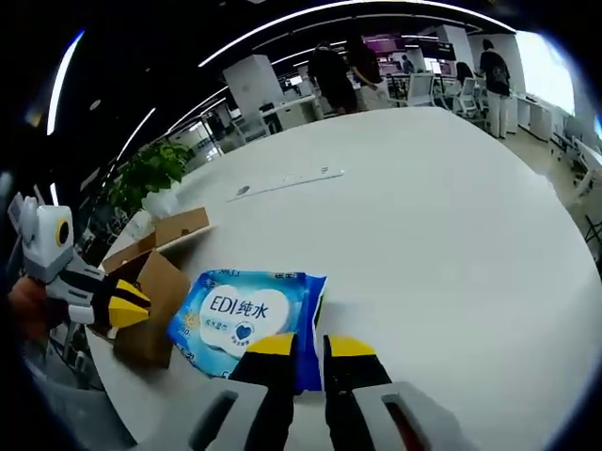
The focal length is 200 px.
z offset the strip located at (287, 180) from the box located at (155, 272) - 20 centimetres.
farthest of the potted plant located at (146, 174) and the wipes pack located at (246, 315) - The potted plant.
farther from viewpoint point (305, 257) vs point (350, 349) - Point (305, 257).
